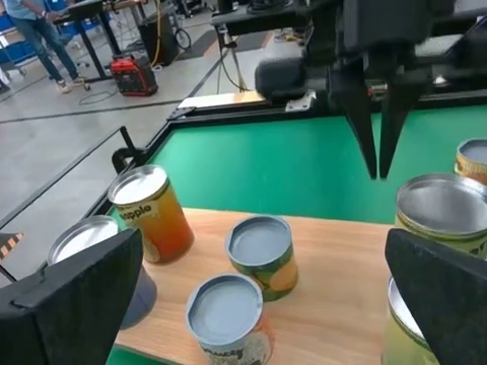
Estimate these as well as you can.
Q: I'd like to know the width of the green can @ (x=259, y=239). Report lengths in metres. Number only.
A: 0.054
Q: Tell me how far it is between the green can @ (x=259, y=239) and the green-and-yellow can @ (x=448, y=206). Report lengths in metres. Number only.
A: 0.159
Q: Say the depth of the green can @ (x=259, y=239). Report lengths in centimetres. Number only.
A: 31.7
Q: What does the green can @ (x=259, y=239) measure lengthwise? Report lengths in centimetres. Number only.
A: 8.2
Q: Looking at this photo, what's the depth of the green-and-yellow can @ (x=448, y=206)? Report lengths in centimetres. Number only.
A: 23.7
